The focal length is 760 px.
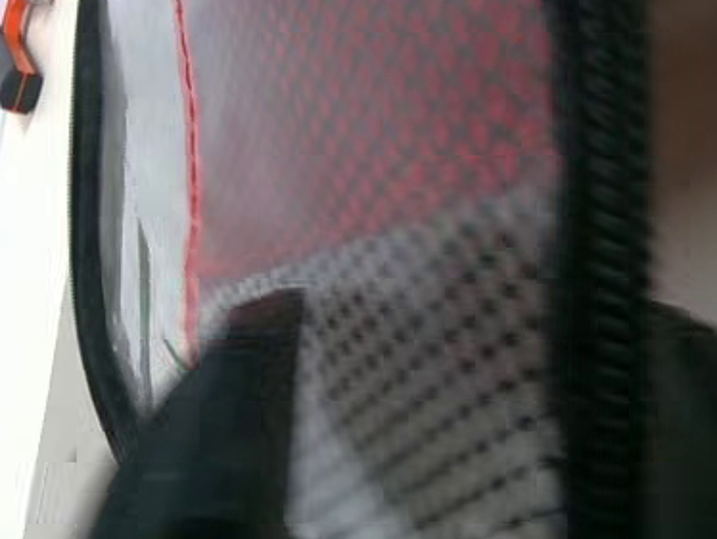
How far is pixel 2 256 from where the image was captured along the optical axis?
0.516 meters

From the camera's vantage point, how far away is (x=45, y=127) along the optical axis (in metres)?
0.470

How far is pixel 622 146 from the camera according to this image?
0.092 meters

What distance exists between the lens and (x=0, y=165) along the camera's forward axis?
0.544 m

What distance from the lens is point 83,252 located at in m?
0.245

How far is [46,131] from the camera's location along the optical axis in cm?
46.9

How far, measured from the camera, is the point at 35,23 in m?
0.491

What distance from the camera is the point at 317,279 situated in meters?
0.110
